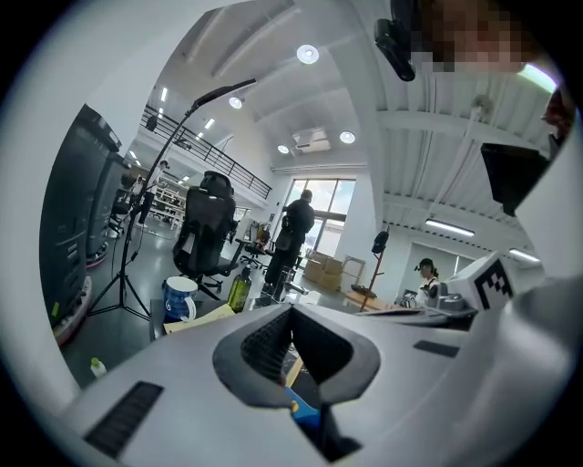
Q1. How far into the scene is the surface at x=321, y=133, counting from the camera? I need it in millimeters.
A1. 4512 millimeters

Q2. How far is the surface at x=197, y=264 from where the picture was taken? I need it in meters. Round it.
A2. 0.94 meters

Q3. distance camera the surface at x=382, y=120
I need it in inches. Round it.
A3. 43 inches

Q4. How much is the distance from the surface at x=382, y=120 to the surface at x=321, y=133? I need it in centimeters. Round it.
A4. 431 centimeters

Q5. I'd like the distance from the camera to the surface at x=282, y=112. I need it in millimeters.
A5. 4344 millimeters

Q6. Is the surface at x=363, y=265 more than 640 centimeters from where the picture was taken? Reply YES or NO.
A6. NO

